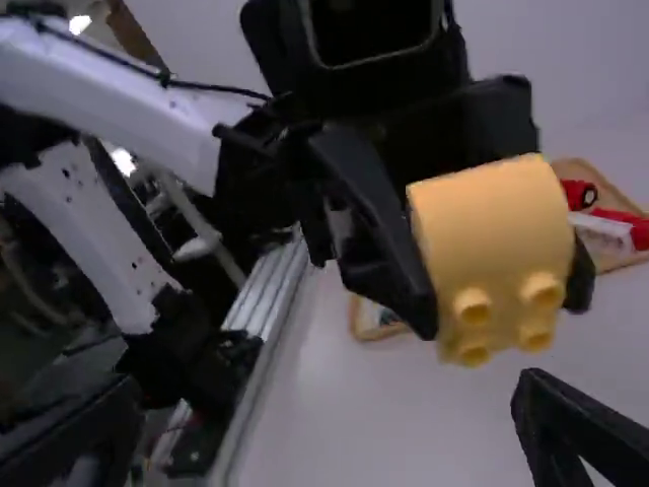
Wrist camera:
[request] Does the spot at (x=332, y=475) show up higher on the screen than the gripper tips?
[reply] No
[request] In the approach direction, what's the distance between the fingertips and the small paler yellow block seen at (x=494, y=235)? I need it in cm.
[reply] About 0.9 cm
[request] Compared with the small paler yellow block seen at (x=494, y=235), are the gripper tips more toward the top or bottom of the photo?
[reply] Bottom
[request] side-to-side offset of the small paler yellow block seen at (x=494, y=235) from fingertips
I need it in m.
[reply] Right by 0.036 m
